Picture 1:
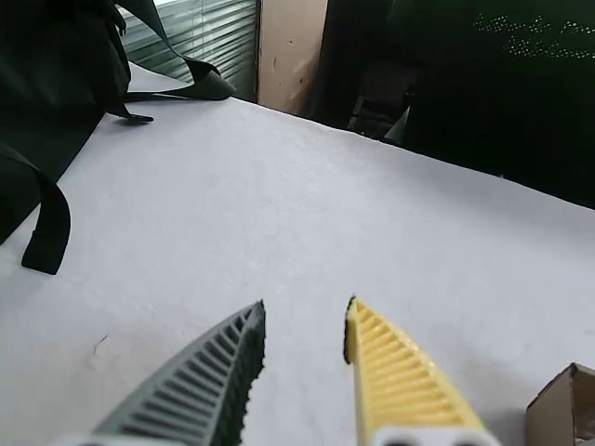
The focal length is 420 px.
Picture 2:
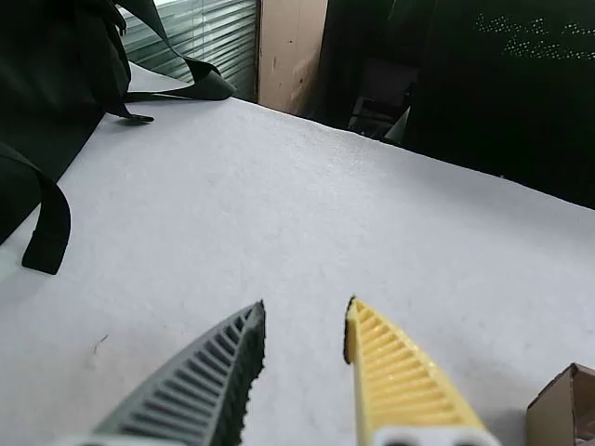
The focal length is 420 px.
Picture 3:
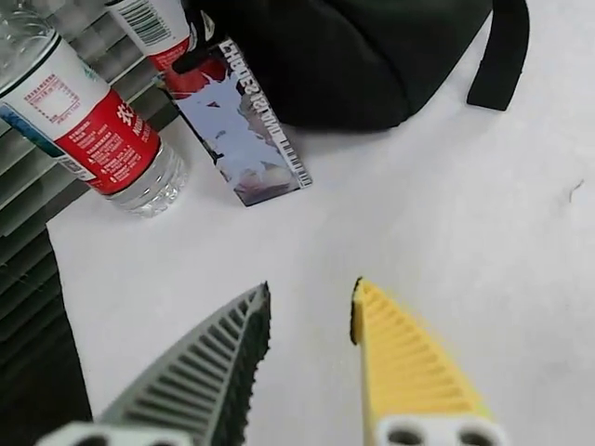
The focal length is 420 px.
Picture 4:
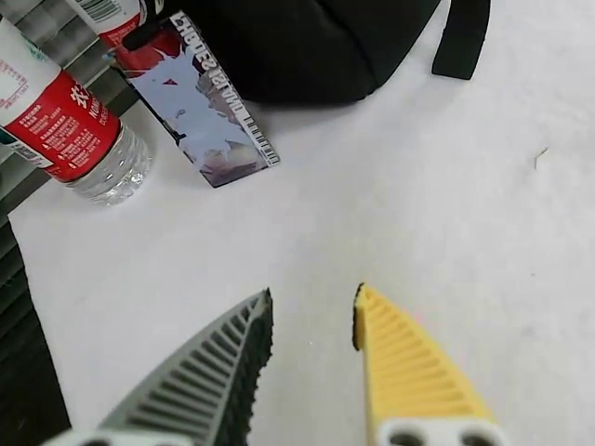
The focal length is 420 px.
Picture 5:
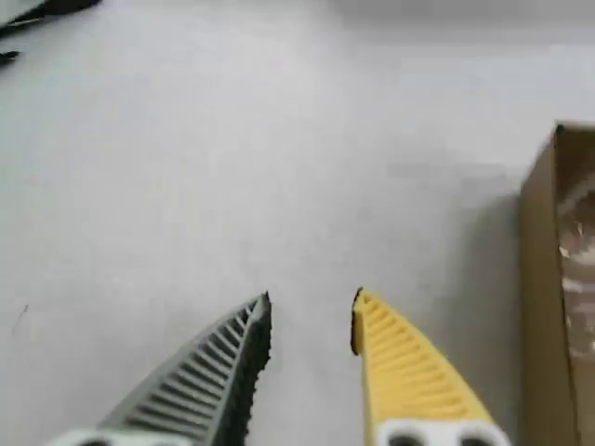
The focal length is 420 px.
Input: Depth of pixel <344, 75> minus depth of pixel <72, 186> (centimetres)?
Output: ~5.1cm.
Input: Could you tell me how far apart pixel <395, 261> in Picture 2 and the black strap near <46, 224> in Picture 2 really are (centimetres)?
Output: ~26.2cm.
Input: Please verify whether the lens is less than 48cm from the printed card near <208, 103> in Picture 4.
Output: Yes.
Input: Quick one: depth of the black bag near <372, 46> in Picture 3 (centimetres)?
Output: ~24.8cm.
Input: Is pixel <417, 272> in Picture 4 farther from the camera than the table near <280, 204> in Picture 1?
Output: No.
